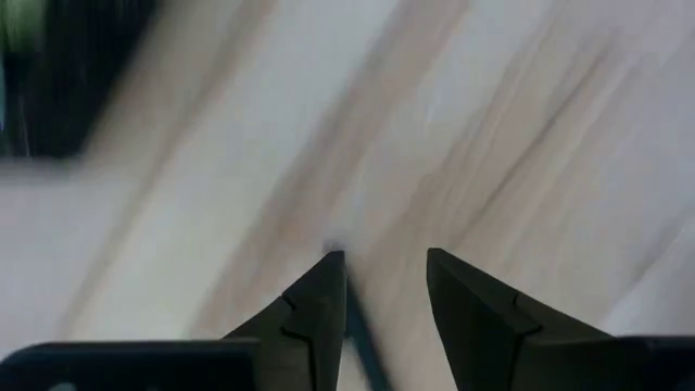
### fingertips to the pen near column 362, row 348, full move in tool frame pls
Use inches.
left 0.2 / down 2.1 / forward 0.8

